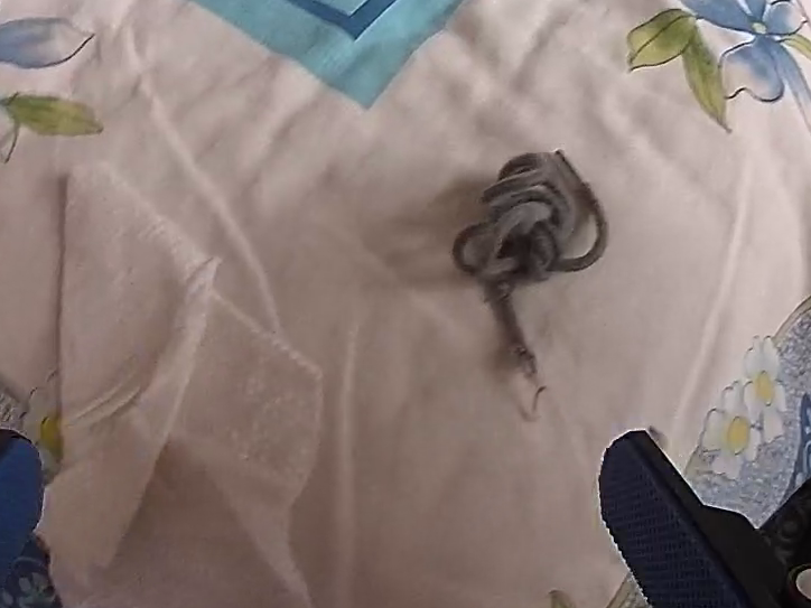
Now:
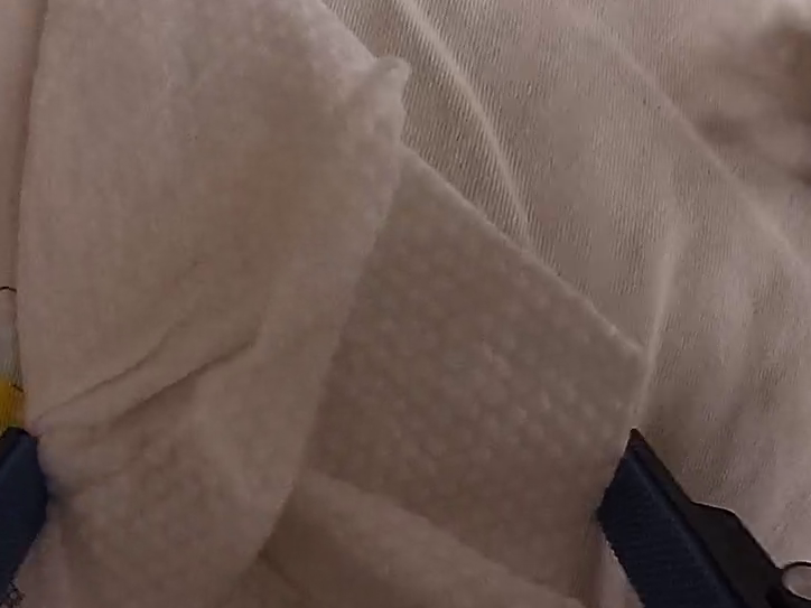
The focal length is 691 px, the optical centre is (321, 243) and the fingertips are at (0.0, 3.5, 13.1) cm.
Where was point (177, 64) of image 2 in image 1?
[121, 268]
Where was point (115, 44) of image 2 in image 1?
[95, 262]
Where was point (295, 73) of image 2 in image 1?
[168, 269]
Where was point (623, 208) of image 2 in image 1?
[329, 309]
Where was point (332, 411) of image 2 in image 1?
[184, 411]
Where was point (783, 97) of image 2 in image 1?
[445, 231]
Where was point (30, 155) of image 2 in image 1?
[63, 313]
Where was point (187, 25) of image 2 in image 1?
[124, 251]
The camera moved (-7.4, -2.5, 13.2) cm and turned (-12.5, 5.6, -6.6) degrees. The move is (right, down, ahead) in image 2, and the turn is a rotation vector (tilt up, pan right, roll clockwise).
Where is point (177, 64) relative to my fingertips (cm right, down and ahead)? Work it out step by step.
In image 1: (121, 268)
Lens distortion: small
With the camera's turn undone = (121, 268) rotated by (12.5, -5.6, 6.6) degrees = (48, 85)
Parallax in x = 48 − 177 = -129 px
Pixels from centre = 48 − 321 = -273 px
Depth = (focal length × move right − pixels from centre × move ahead) ÷ parallax = (691 × (-7.4) − (-273) × 13.2) ÷ (-129) = (-5113.4 − (-3603.6)) ÷ (-129) = -1509.8 ÷ (-129) = 11.7 cm
Right of the camera ≈ -2.5 cm
Down from the camera ≈ -3.2 cm
From the fingertips = (right, down, depth) − fingertips = (-2.5, -3.2, 11.7) − (0.0, 3.5, 13.1) = (-2.5, -6.7, -1.4) cm
If I closed now, would that point be between the fingertips? no
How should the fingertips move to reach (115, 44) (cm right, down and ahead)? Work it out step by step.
In image 1: (95, 262)
Lens distortion: significant, but it mostly cancels in the depth
With the camera's turn undone = (95, 262) rotated by (12.5, -5.6, 6.6) degrees = (20, 75)
Parallax in x = 20 − 115 = -95 px
Pixels from centre = 20 − 321 = -301 px
Depth = (focal length × move right − pixels from centre × move ahead) ÷ parallax = (691 × (-7.4) − (-301) × 13.2) ÷ (-95) = (-5113.4 − (-3973.2)) ÷ (-95) = -1140.2 ÷ (-95) = 12.0 cm
Right of the camera ≈ -3.8 cm
Down from the camera ≈ -3.7 cm
From the fingertips = (right, down, depth) − fingertips = (-3.8, -3.7, 12.0) − (0.0, 3.5, 13.1) = (-3.8, -7.2, -1.1) cm
If I closed now, would that point be between the fingertips? no
